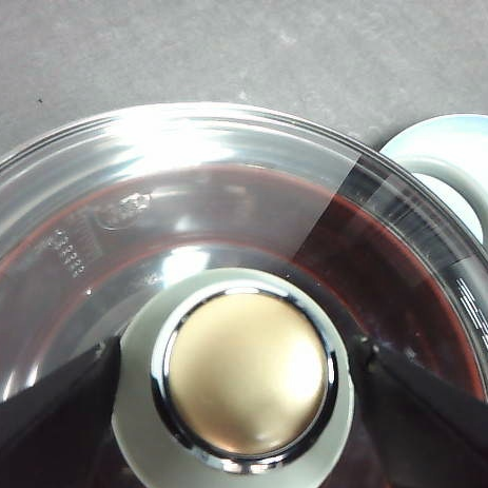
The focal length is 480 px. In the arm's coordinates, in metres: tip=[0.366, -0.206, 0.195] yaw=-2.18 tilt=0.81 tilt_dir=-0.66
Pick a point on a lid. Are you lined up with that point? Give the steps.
Lid: pixel (129, 202)
Where the gripper would land if it went straight down: (236, 350)
Gap right in the image ≈ -0.045 m
Gap up in the image ≈ 0.081 m
Image right, in the arm's axes = (cos(yaw), sin(yaw)) = (cos(-2.18), sin(-2.18)) = (-0.572, -0.820)
Image up, in the arm's axes = (-sin(yaw), cos(yaw)) = (0.820, -0.572)
Move = gap right × image right + gap up × image up = -0.045 × (-0.572, -0.820) + 0.081 × (0.820, -0.572) = (0.092, -0.009) m
Target = tip + move = (0.366, -0.206) + (0.092, -0.009) = (0.458, -0.215) m
Distance to move = √(0.092² + (-0.009)²) = 0.092 m
Lined up (within 0.02 m)? 0.092 ≥ 0.02, so no
